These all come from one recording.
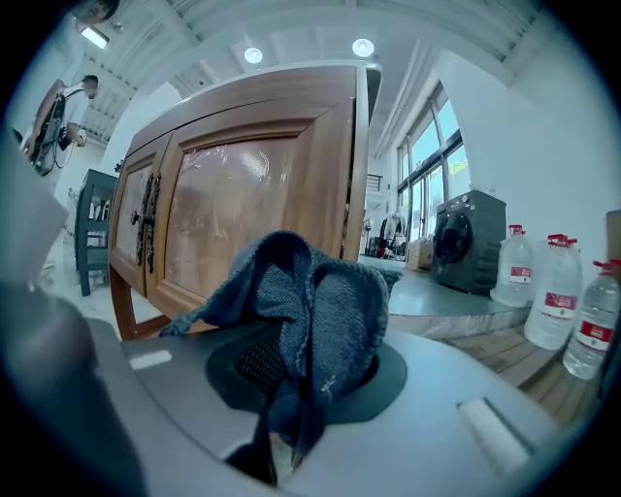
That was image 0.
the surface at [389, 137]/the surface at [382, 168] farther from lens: the surface at [382, 168]
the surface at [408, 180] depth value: 12.9 ft
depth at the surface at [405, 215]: 13.6 ft
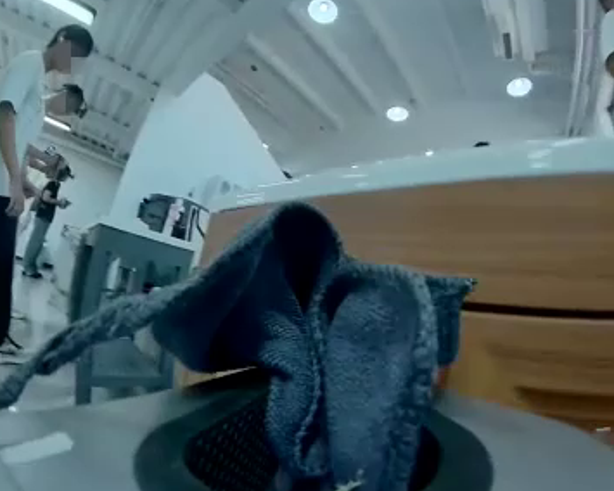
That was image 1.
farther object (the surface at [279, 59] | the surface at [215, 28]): the surface at [279, 59]
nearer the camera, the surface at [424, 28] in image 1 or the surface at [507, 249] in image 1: the surface at [507, 249] in image 1
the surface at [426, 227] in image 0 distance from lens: 10.0 ft
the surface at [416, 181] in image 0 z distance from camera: 11.7 ft
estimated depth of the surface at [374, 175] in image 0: 19.8 ft
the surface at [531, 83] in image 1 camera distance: 13.2 ft
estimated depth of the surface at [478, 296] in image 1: 0.4 ft
